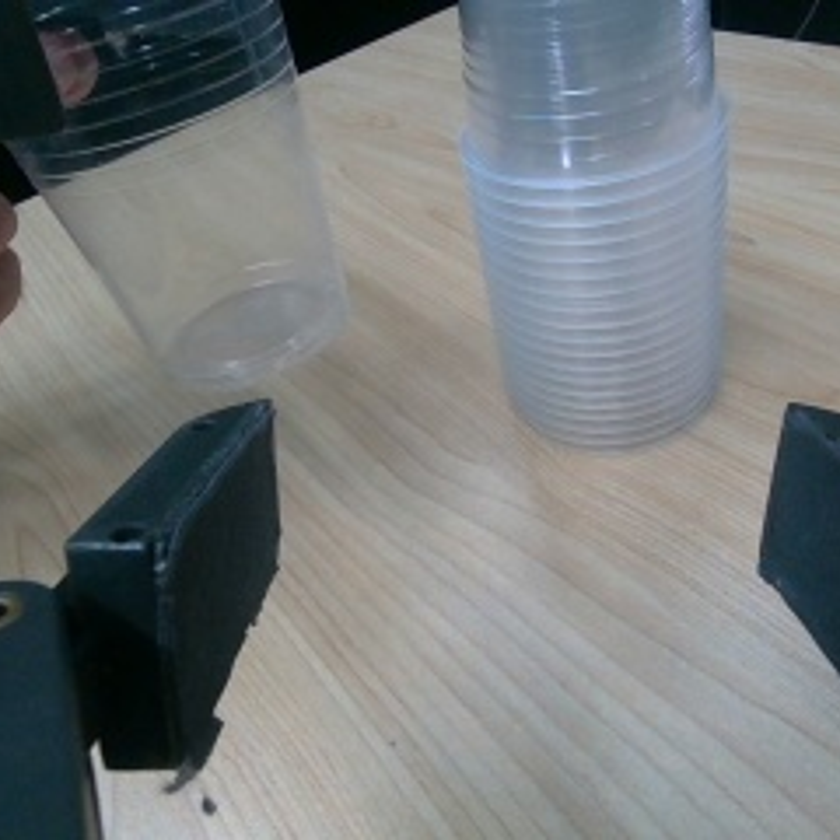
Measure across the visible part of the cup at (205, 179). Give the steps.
Actual span ≈ 5.2 cm
Endpoints: (57, 214), (309, 155)
Apparent span = √((309 − 57)² + (214 − 155)²) = 259 px
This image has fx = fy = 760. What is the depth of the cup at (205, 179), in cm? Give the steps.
Distance from the camera = focal length × actual span / apparent span = 760 × 5.2 / 259 = 15.3 cm
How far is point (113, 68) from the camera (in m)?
0.133
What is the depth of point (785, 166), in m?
0.341
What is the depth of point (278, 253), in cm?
16.3
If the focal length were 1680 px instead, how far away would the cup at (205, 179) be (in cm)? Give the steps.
Distance from the camera = focal length × actual span / apparent span = 1680 × 5.2 / 259 = 33.7 cm
